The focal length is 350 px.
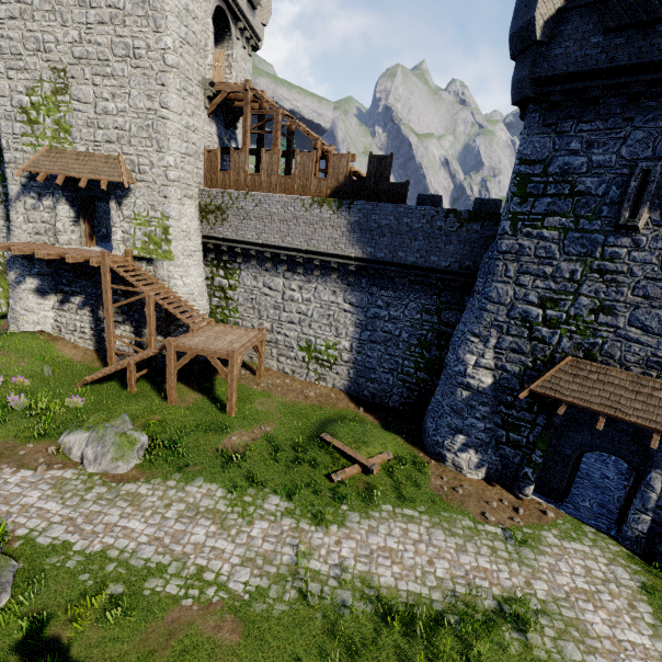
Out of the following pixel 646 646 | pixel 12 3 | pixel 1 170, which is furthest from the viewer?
pixel 1 170

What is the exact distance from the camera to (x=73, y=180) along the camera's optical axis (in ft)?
62.8

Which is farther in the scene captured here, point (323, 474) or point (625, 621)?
point (323, 474)

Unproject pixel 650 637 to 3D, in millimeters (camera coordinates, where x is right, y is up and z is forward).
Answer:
(8214, -7888, 8879)

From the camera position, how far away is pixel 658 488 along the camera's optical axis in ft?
36.1

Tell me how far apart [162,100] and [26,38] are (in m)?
7.28

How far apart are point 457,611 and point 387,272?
516 inches

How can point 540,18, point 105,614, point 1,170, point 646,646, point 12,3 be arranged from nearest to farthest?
1. point 105,614
2. point 646,646
3. point 540,18
4. point 12,3
5. point 1,170

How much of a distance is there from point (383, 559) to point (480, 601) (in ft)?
8.86

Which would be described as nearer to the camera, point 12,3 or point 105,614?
point 105,614

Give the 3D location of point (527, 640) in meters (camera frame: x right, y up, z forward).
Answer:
(4.83, -7.61, 8.47)

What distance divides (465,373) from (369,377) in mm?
5719

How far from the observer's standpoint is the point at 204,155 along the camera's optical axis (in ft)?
66.1

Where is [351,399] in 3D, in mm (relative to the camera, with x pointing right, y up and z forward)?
(1113, -3779, 19125)

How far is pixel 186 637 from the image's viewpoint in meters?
7.73

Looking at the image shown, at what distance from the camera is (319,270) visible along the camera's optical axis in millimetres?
18558

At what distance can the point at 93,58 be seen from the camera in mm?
16916

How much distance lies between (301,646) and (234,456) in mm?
6855

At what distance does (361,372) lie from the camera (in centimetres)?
1896

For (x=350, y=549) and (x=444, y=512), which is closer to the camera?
(x=350, y=549)

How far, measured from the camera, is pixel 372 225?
16.6 meters

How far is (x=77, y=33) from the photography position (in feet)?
54.9

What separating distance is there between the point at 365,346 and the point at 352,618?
11886 mm
